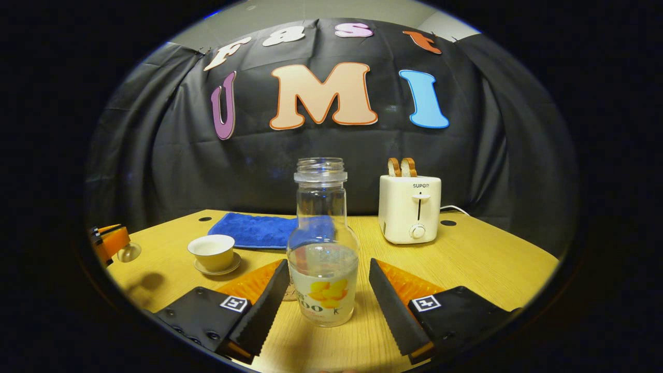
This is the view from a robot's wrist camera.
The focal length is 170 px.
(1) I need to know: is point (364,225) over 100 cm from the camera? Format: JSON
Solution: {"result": false}
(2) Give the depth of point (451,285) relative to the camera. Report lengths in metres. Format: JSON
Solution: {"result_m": 0.160}
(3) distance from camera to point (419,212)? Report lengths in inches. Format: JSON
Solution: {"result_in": 12.1}
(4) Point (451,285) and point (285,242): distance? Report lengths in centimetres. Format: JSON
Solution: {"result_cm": 32.8}
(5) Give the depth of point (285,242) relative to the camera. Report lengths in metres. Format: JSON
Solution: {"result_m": 0.324}
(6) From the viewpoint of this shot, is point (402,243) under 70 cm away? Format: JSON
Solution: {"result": true}
